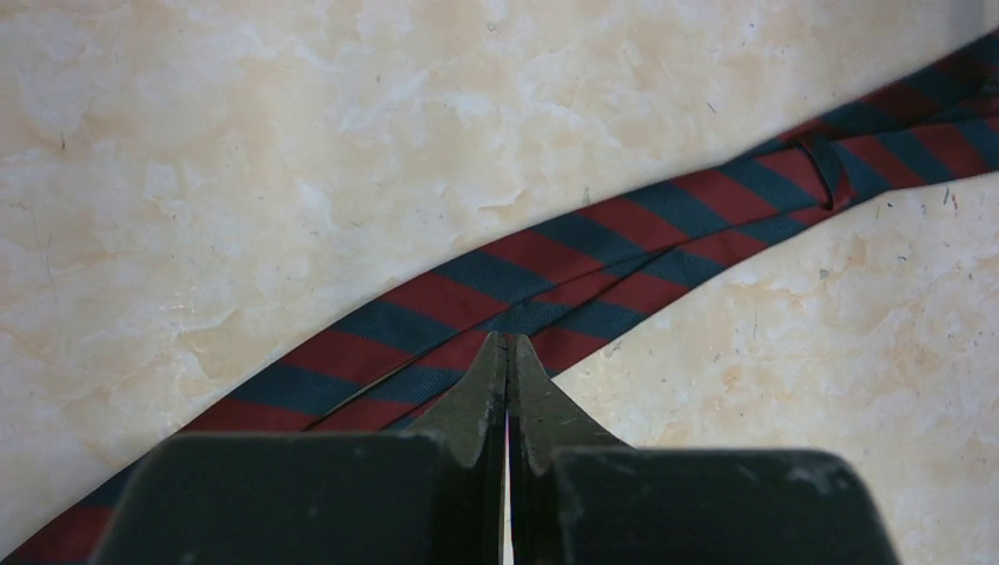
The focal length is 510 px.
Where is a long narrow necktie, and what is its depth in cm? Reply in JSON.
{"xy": [563, 283], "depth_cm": 26.1}
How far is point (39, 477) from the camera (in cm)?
21.4
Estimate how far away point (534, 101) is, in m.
0.262
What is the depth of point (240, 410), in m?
0.230
